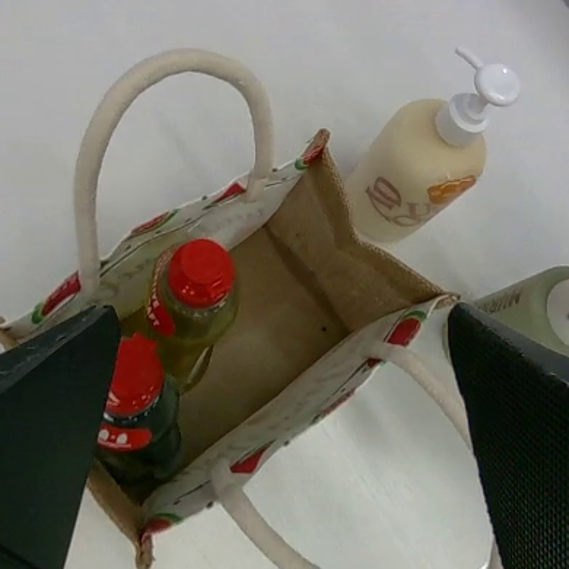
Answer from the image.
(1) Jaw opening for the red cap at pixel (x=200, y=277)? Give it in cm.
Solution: approximately 2.9 cm
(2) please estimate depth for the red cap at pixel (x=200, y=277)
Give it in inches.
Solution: approximately 9.6 in
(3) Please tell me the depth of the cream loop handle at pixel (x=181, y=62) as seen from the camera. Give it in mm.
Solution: approximately 221 mm
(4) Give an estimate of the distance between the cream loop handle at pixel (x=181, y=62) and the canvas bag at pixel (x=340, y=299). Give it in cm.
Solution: approximately 23.5 cm
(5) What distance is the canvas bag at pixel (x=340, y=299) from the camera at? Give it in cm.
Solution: approximately 41.1 cm
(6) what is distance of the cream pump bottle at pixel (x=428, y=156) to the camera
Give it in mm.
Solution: approximately 389 mm
